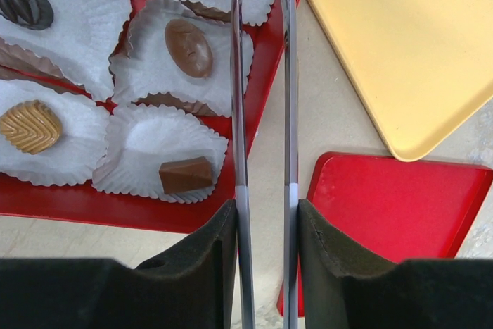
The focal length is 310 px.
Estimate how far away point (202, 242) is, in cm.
9.1
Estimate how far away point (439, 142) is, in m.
0.31
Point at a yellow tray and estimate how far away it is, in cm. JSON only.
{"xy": [432, 53], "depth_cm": 27.4}
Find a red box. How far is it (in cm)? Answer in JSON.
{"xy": [1, 195], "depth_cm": 17.0}
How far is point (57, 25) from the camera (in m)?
0.17
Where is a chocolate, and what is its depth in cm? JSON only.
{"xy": [188, 46], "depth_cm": 19.1}
